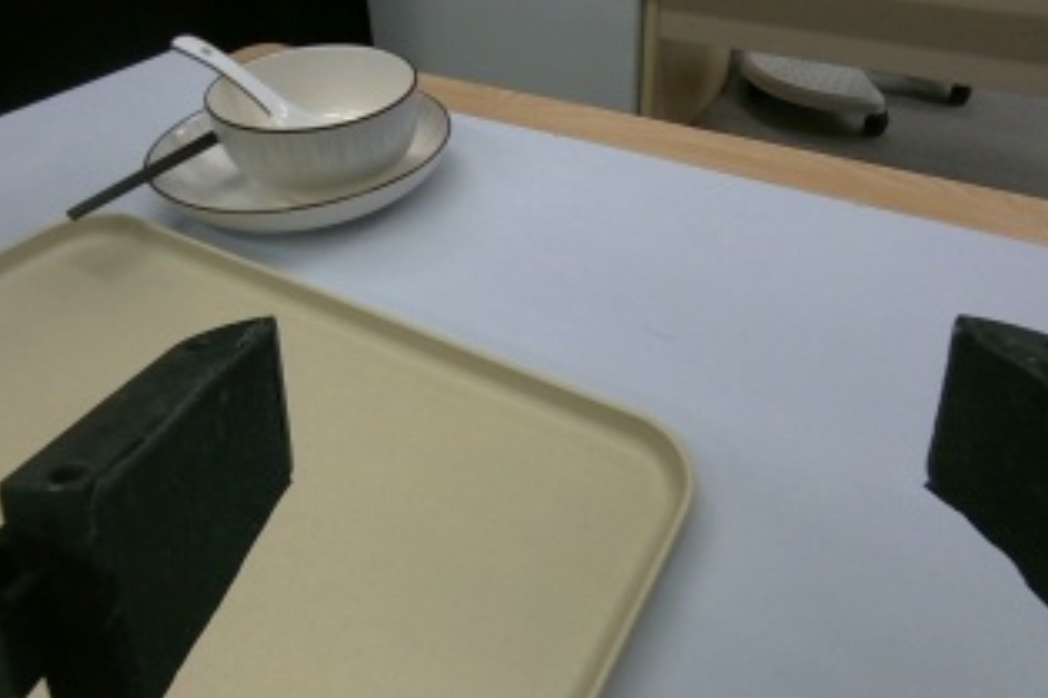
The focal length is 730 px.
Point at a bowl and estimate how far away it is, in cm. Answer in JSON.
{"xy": [348, 81], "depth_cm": 43.9}
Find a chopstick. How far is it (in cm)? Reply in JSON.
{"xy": [178, 155], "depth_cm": 41.4}
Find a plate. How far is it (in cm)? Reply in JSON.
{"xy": [241, 212], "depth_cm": 37.3}
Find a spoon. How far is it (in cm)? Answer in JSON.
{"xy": [211, 55], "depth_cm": 40.5}
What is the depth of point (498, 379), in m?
0.303
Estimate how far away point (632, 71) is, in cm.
152.3
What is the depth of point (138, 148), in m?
0.503
